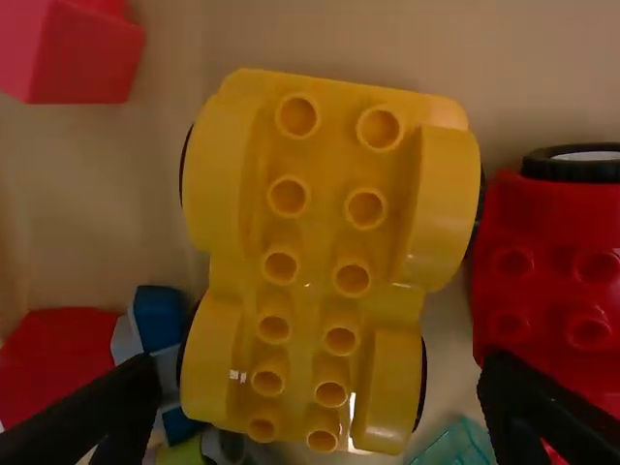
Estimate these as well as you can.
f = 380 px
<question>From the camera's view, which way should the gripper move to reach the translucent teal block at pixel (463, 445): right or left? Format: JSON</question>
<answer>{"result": "right"}</answer>
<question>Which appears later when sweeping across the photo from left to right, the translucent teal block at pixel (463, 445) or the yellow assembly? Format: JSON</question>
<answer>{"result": "the translucent teal block"}</answer>
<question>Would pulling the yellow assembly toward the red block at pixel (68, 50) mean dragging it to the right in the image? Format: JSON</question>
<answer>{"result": "no"}</answer>
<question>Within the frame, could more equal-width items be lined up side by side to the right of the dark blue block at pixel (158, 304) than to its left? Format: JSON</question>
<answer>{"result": "yes"}</answer>
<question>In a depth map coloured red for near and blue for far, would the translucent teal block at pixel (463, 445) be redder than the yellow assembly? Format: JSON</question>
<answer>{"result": "no"}</answer>
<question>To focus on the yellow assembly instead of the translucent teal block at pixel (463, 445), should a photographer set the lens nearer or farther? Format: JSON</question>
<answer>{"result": "nearer"}</answer>
